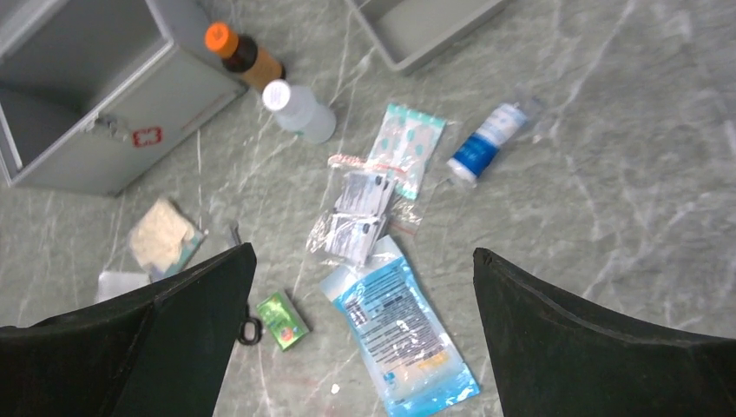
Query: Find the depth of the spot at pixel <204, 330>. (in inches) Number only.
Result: 4.2
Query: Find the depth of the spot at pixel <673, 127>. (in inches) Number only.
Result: 13.3
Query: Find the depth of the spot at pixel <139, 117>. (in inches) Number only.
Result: 16.4
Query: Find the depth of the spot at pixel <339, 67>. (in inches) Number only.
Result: 17.3
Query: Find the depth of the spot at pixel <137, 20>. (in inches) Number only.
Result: 18.9
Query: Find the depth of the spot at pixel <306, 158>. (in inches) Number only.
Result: 17.3
